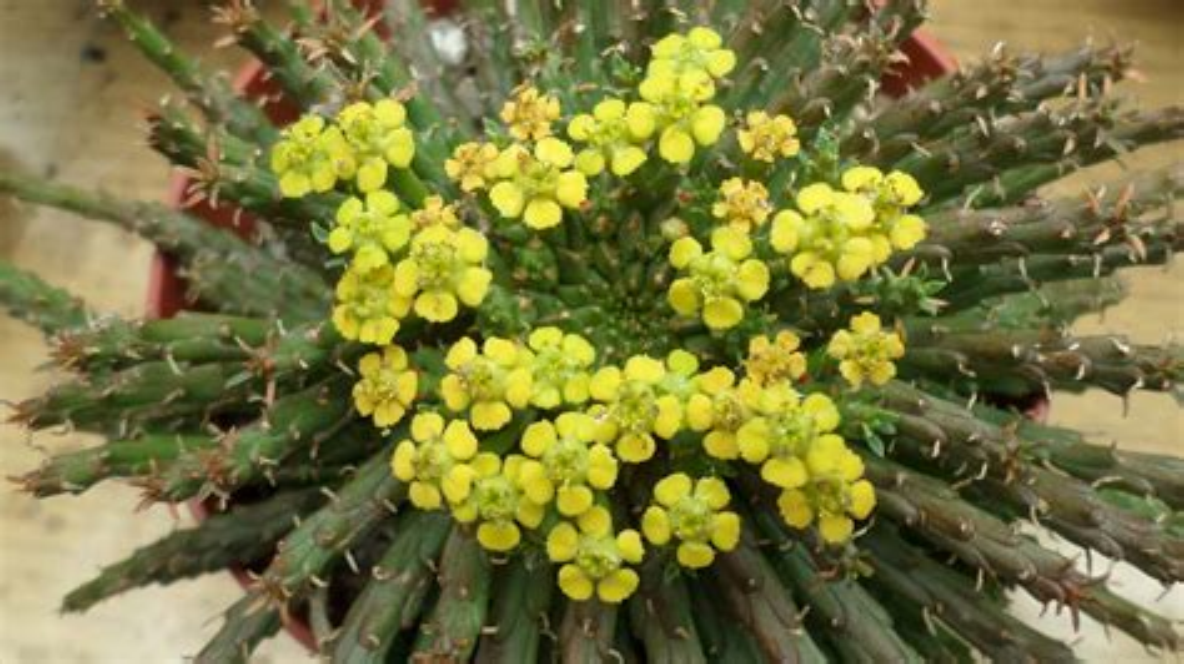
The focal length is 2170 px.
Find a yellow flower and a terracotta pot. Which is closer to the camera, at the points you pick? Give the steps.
Yellow flower: pixel (785, 433), depth ≈ 21.4 cm
Terracotta pot: pixel (288, 113), depth ≈ 32.8 cm
Compare the depths: 21.4 < 32.8
Answer: yellow flower
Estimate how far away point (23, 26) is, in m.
0.373
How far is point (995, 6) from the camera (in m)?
0.365
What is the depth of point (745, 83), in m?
0.253
